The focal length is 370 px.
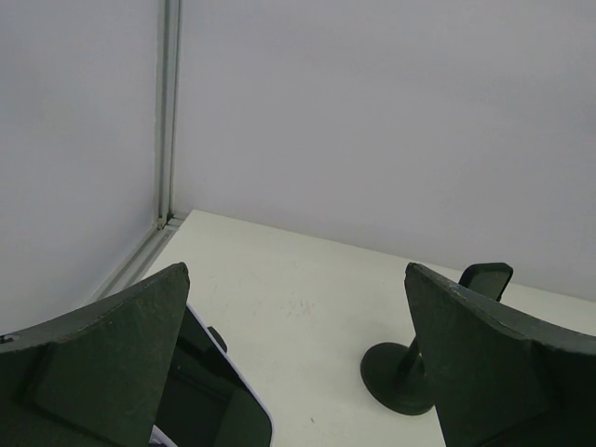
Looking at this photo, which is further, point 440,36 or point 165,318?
point 440,36

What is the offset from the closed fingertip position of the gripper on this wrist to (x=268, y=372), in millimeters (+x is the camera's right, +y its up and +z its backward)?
(-40, -171, -333)

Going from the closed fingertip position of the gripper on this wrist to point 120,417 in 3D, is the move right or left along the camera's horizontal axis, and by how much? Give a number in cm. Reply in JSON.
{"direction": "left", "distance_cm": 4.5}

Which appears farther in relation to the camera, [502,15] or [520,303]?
[520,303]

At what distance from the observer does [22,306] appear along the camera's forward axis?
42.8 cm

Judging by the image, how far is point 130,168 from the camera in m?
0.625

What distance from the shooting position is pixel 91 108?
18.77 inches

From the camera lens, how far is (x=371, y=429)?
0.441m

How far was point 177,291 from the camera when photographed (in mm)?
136

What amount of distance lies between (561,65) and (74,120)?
2.438 ft

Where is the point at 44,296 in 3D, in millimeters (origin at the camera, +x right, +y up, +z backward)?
(-327, -86, -463)

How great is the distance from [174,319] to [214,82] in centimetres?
61.9

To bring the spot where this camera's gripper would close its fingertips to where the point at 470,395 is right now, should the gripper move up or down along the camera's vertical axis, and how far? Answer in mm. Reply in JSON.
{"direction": "down", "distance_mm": 25}

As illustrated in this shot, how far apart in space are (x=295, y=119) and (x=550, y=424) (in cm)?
66.7

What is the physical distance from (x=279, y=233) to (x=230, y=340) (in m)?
0.316

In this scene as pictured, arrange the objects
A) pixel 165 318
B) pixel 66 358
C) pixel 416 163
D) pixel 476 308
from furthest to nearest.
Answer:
pixel 416 163, pixel 165 318, pixel 476 308, pixel 66 358

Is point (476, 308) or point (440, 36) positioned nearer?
point (476, 308)

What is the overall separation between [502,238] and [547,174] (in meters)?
0.153

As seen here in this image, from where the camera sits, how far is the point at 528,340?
71mm

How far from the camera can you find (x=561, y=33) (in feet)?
1.901

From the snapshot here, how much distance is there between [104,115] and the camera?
1.672ft

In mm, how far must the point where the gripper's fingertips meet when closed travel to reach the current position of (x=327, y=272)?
557

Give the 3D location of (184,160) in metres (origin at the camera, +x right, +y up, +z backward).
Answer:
(-0.235, 0.141, -0.746)

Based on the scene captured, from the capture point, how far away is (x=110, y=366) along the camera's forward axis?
0.291ft

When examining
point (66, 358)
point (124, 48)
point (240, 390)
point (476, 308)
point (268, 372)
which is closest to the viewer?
point (66, 358)

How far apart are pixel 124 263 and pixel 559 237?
2.848 ft

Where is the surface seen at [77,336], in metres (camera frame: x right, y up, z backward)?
(-0.047, -0.023, -0.077)
